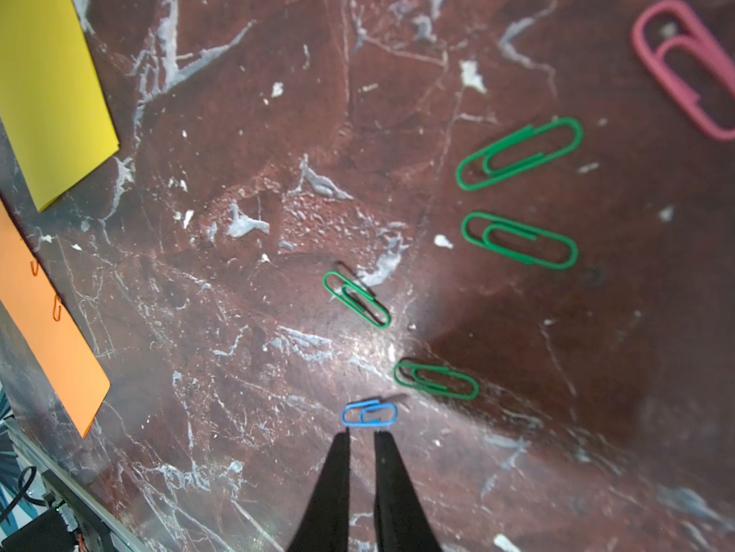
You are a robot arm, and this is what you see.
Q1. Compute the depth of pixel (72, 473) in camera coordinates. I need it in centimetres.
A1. 40.3 cm

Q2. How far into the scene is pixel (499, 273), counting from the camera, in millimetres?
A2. 88 mm

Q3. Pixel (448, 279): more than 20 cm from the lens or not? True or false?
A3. false

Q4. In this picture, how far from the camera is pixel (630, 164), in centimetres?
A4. 6.9 cm

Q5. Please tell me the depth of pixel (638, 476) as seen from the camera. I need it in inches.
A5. 3.3 in

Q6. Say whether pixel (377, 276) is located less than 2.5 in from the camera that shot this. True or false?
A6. false

